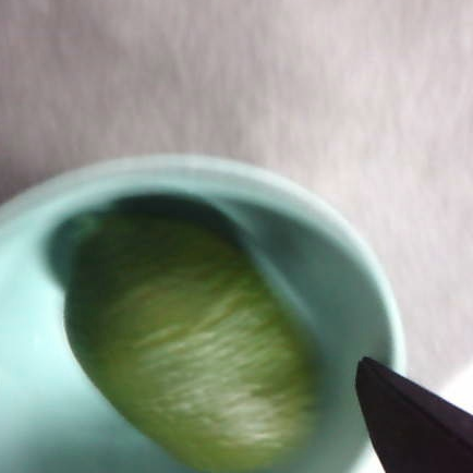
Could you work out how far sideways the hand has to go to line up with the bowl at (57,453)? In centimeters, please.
3.8 to the left
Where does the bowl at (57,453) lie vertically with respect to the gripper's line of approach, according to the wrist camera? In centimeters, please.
4.2 down
